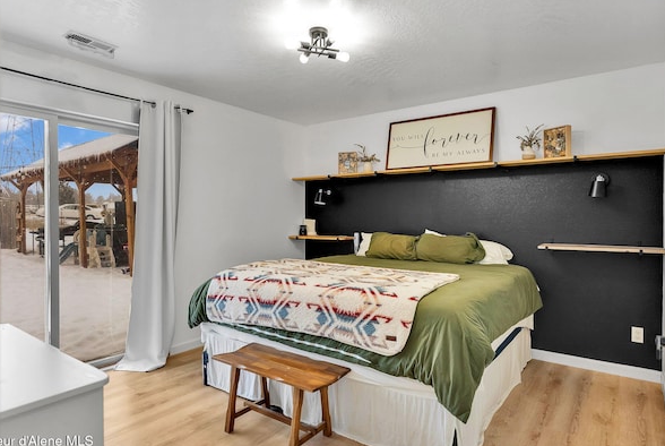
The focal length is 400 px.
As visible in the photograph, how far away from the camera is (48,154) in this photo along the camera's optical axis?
3.00 metres

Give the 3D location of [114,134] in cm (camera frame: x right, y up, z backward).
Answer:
(-187, 76, -343)

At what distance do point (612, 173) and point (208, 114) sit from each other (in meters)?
3.65

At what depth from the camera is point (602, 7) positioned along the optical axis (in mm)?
2201

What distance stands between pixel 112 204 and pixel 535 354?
392 cm

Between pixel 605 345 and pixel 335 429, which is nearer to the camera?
pixel 335 429

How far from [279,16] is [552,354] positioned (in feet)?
11.2

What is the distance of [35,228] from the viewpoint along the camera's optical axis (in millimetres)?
2988

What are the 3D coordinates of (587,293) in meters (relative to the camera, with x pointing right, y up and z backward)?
(2.12, -0.59, -3.27)

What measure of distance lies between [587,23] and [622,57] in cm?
75

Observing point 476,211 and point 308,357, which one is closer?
point 308,357

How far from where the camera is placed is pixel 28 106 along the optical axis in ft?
9.31

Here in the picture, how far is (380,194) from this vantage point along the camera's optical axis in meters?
4.48

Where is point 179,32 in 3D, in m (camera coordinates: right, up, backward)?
(-0.99, 1.23, -2.56)

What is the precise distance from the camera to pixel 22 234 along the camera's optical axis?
2942 millimetres

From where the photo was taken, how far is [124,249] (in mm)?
3529

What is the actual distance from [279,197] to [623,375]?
3699 millimetres

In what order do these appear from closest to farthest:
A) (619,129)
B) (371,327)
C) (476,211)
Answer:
(371,327), (619,129), (476,211)

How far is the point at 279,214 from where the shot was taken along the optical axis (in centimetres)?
478

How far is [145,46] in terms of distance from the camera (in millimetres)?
2782

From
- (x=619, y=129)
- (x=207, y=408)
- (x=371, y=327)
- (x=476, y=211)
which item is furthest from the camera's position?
(x=476, y=211)

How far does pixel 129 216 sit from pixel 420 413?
2868 millimetres

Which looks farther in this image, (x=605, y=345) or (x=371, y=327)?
(x=605, y=345)
